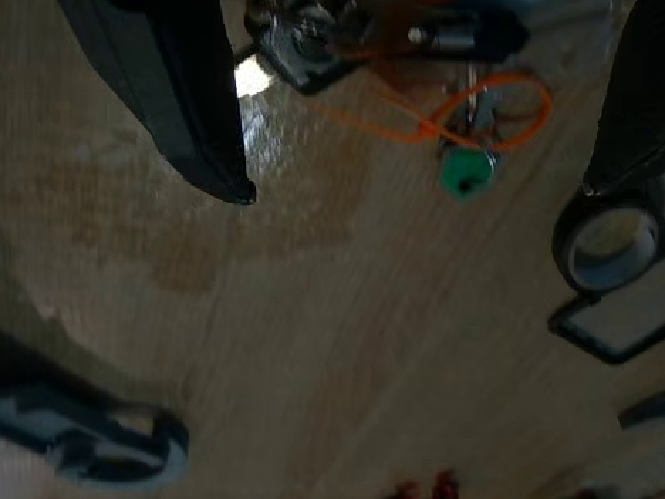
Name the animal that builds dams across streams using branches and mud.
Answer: The beaver builds dams from branches and mud.
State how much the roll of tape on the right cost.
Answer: I can't tell what the roll cost from a photo.
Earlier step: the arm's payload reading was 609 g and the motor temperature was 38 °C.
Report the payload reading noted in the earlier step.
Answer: 609 g
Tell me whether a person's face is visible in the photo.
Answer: No, there is no person's face in view.
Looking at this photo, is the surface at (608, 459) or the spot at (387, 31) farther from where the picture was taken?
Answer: When the surface at (608, 459) and the spot at (387, 31) are compared by camera distance, the farther is the surface at (608, 459).
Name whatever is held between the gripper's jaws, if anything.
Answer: Nothing, the jaws are open
